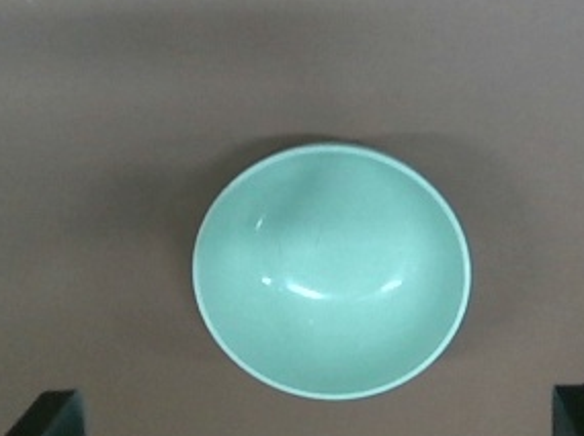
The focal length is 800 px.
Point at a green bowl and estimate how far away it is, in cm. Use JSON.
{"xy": [330, 271], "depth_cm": 43.4}
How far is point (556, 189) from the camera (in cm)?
42.2
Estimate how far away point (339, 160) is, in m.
0.414
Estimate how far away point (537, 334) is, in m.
0.444
